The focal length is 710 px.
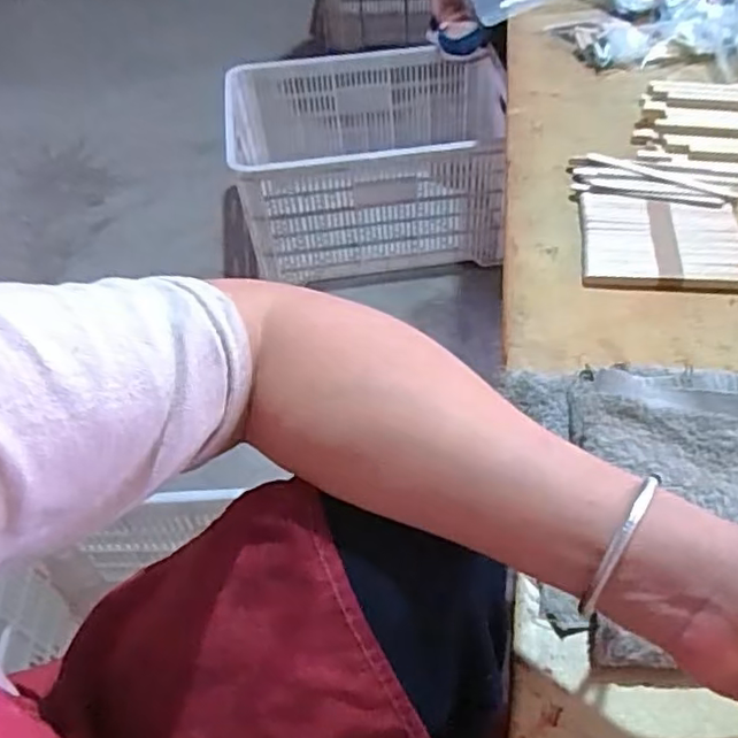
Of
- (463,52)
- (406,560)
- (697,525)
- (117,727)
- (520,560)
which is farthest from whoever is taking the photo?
(463,52)

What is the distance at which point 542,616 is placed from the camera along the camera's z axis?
15.11 inches

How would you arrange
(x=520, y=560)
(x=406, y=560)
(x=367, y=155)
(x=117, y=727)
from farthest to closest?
(x=367, y=155)
(x=117, y=727)
(x=406, y=560)
(x=520, y=560)

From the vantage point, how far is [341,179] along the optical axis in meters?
1.506

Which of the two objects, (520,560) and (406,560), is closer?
(520,560)

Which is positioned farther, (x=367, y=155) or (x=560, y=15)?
(x=367, y=155)

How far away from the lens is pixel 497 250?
1.702 m

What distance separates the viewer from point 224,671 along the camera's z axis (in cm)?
33.8

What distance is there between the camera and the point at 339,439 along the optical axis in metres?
0.308

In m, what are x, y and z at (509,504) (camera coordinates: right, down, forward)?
(0.060, 0.058, 0.288)

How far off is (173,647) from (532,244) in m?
0.402

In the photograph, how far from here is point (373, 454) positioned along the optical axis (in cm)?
30.3

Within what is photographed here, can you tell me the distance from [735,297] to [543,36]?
433 millimetres

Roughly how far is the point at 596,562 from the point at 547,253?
347 mm

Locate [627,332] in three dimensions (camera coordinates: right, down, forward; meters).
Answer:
(0.190, -0.024, 0.510)

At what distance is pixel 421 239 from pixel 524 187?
3.536 feet

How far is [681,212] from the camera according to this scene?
589mm

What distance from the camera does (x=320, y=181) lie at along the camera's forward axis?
59.59 inches

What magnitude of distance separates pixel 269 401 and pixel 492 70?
1577mm

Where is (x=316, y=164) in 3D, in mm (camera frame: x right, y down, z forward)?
(-98, -398, 1488)

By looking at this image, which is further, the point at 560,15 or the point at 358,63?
the point at 358,63

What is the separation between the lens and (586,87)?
75.0 cm

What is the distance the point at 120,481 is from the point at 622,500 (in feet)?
0.673
